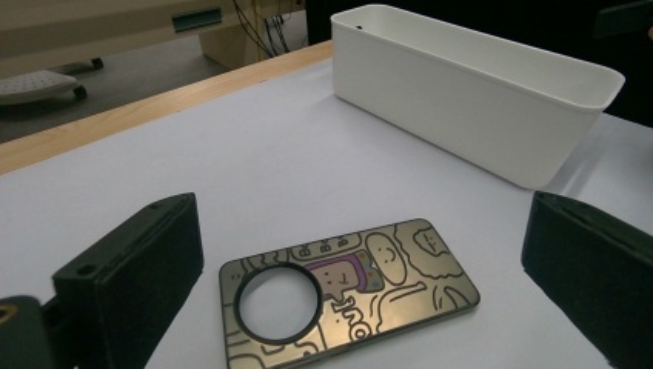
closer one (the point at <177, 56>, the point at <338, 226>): the point at <338, 226>
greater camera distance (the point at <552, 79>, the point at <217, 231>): the point at <552, 79>
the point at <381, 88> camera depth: 36.0 centimeters
